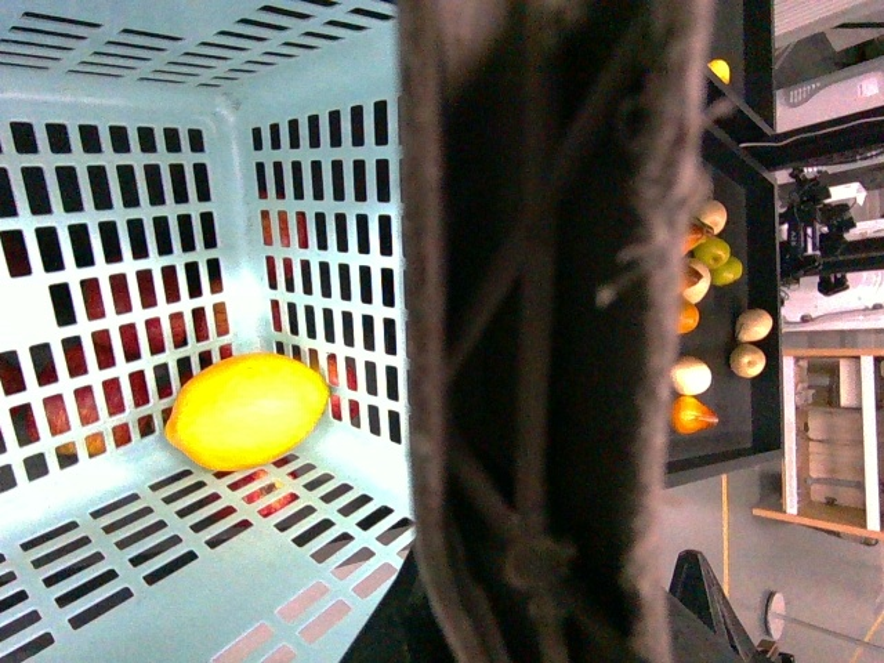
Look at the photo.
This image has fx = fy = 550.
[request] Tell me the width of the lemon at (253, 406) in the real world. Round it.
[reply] 3 inches
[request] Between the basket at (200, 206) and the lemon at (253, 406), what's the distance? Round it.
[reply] 5 inches
